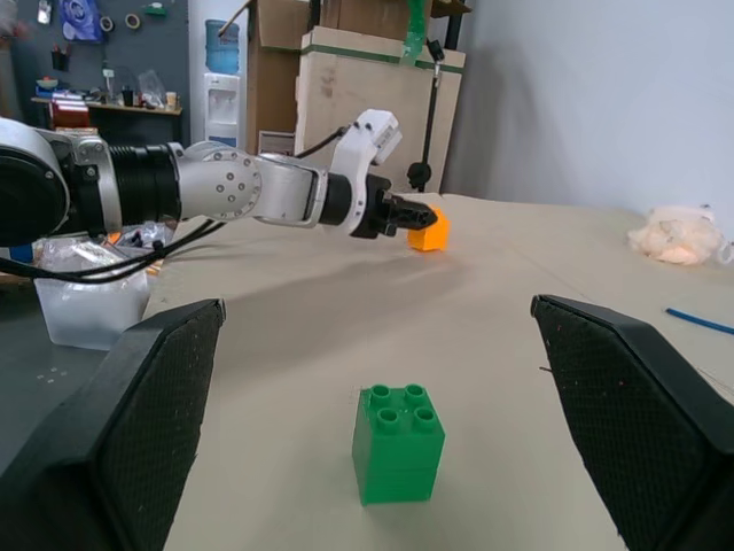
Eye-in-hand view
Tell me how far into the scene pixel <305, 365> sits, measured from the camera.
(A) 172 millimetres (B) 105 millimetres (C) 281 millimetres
C

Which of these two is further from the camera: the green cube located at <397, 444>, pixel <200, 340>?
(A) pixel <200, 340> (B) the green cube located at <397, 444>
B

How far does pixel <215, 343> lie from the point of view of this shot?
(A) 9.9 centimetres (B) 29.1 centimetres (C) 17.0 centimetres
A

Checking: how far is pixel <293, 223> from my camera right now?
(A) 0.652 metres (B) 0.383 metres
B

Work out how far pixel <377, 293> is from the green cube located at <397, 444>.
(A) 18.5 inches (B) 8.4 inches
B

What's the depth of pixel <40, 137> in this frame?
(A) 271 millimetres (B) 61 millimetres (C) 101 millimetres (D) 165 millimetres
A

